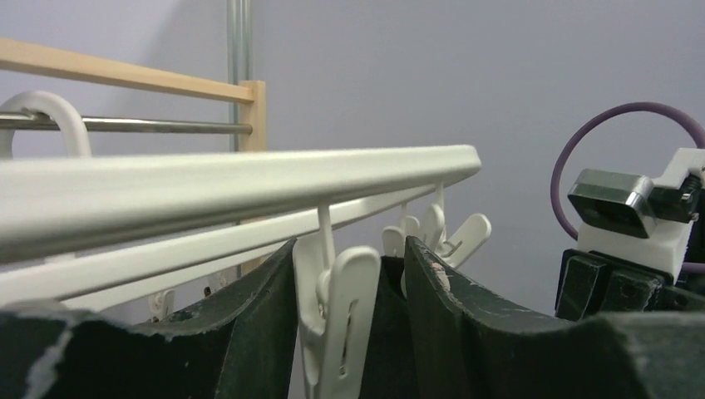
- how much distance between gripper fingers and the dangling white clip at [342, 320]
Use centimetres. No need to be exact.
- 4 cm
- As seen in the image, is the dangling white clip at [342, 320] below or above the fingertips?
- below
